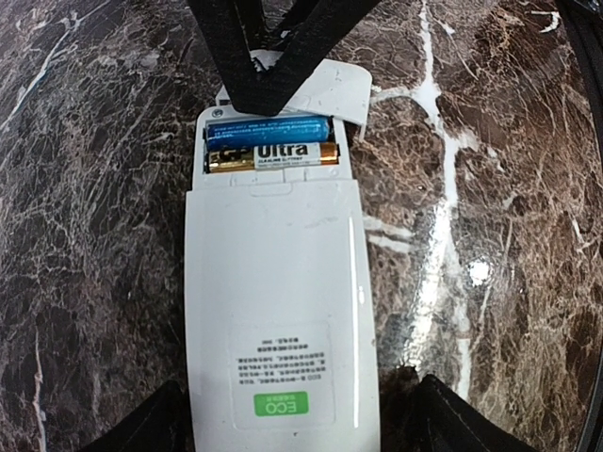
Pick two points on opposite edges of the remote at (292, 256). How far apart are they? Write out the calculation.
Real size ≈ 5.3 cm
Endpoints: (184, 259), (366, 255)
Size in the image = √((366 − 184)² + (259 − 255)²) = 182 px
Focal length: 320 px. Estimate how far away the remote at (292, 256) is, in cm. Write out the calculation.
Distance from the camera = focal length × real size / size in the image = 320 × 5.3 / 182 = 9.3 cm
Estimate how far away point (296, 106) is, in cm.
10.7
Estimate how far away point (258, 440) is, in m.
0.08
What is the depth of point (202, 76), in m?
0.13
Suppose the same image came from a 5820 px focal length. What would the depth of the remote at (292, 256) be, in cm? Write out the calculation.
Distance from the camera = focal length × real size / size in the image = 5820 × 5.3 / 182 = 169.5 cm
